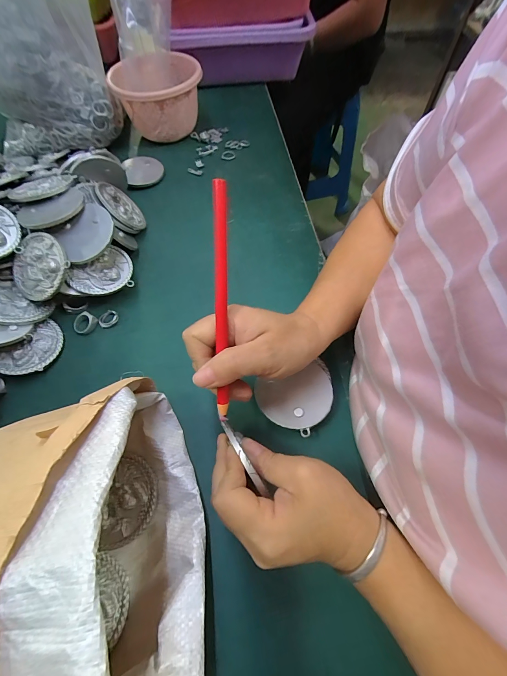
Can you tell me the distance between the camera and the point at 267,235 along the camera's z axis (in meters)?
0.434

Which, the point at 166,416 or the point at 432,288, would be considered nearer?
the point at 432,288

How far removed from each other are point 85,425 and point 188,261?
29.3 cm

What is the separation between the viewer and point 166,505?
260 millimetres

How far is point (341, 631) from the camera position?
0.735 ft

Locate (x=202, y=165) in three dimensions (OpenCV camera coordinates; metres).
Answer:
(-0.086, -0.288, 0.507)

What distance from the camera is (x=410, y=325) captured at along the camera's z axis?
8.61 inches

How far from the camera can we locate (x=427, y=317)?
8.12 inches

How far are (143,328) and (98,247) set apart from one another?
0.332 feet

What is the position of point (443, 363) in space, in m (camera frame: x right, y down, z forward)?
(0.122, 0.017, 0.196)

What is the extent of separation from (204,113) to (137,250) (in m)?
0.367

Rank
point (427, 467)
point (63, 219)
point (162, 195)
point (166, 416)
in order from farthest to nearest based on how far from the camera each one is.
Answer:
point (162, 195) > point (63, 219) > point (166, 416) > point (427, 467)

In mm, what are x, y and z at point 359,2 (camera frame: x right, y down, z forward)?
(256, -813, 736)

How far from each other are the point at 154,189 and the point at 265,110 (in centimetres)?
28.5

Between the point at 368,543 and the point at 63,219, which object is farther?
the point at 63,219

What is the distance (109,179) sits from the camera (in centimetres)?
44.0

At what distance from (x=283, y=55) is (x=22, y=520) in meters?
0.765

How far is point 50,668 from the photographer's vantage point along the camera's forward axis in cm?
10.9

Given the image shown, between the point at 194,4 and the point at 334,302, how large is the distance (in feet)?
1.876

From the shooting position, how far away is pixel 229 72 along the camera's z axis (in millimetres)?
590

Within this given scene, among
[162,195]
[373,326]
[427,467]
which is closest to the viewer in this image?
[427,467]

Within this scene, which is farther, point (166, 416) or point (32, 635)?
point (166, 416)

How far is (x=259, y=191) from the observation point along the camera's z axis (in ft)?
1.560
